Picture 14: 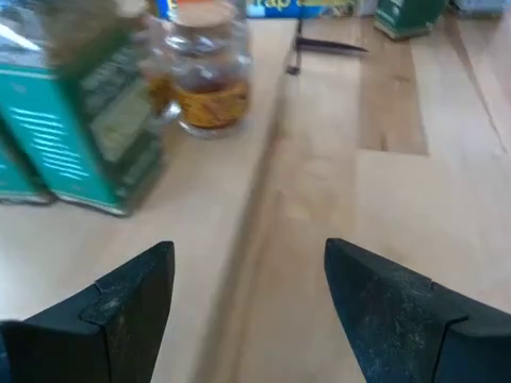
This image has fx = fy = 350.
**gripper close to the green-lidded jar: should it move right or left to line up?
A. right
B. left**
B

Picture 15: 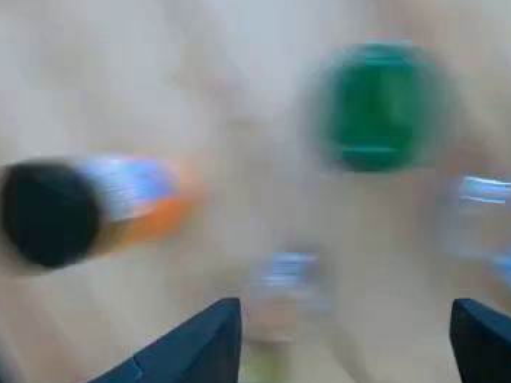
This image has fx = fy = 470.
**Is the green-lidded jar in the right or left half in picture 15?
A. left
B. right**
B

